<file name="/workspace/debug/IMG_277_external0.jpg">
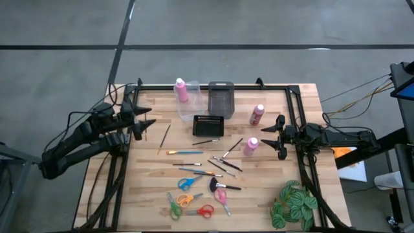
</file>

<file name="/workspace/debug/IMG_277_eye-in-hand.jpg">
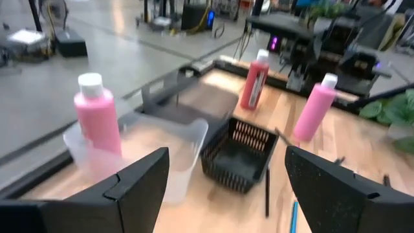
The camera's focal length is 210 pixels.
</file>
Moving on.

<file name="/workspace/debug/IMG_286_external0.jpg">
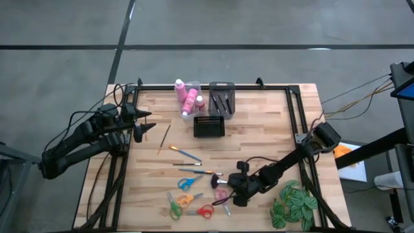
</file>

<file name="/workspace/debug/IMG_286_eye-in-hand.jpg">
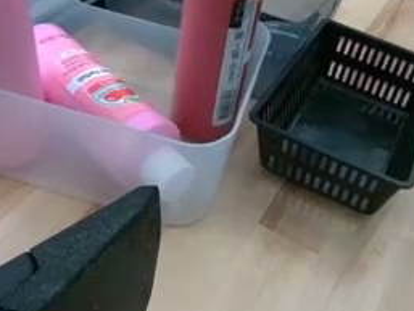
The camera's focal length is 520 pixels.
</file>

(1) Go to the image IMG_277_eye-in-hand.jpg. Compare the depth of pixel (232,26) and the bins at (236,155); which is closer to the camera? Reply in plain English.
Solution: Of the two, pixel (232,26) and the bins at (236,155), the one nearest the camera is the bins at (236,155).
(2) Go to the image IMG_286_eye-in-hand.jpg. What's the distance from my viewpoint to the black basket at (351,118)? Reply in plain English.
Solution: The photo places the black basket at (351,118) at a depth of 16.4 in.
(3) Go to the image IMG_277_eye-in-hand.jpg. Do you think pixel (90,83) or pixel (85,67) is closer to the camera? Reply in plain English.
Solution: Measured from the camera, the closer of pixel (90,83) and pixel (85,67) is pixel (90,83).
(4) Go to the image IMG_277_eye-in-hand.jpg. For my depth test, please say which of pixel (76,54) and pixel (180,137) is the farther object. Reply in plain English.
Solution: Between pixel (76,54) and pixel (180,137), the object deeper in the scene is pixel (76,54).
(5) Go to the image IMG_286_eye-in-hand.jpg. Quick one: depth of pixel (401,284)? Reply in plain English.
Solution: Pixel (401,284) lies at roughly 12.4 in from the camera.
